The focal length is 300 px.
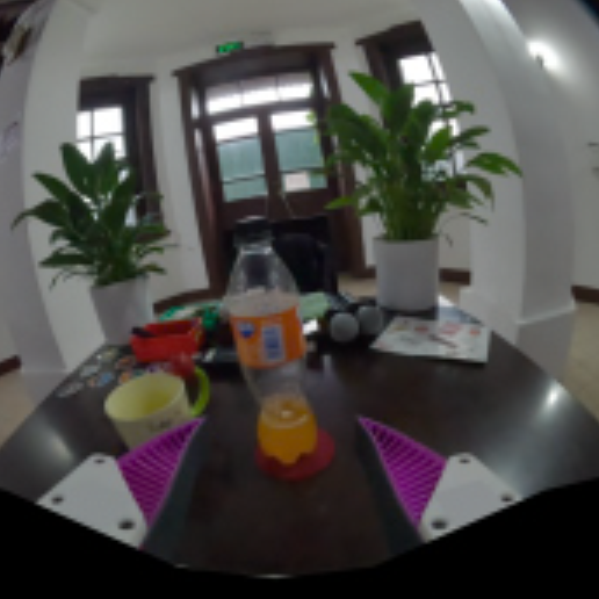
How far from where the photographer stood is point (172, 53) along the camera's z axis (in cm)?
257.2

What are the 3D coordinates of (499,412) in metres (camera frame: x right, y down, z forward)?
(0.256, 0.141, 0.300)

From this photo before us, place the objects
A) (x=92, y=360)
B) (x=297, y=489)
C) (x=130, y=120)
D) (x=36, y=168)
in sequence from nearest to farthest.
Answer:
1. (x=297, y=489)
2. (x=92, y=360)
3. (x=36, y=168)
4. (x=130, y=120)

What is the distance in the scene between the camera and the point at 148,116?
2782 mm

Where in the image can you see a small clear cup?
(290, 430)

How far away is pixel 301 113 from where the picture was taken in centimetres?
327.4

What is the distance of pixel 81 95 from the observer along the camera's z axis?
7.058 feet

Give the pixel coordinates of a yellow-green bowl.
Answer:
[154, 405]

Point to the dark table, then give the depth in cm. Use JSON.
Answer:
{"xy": [496, 412], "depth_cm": 30.3}

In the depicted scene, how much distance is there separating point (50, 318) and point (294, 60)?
366.7 cm

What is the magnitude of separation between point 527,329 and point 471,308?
457 millimetres

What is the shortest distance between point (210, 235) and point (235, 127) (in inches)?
56.43

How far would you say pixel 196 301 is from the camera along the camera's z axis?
3597 mm

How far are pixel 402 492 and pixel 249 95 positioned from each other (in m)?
4.092

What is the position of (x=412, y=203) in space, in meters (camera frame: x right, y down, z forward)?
(0.261, -0.217, 0.638)

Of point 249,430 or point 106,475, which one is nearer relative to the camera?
point 106,475

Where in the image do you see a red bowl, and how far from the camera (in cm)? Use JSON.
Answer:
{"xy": [165, 349], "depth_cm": 55.3}

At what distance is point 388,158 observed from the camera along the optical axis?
665 mm

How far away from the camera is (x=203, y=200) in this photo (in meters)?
3.206

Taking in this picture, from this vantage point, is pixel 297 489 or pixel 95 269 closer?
pixel 297 489

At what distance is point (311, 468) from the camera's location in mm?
279
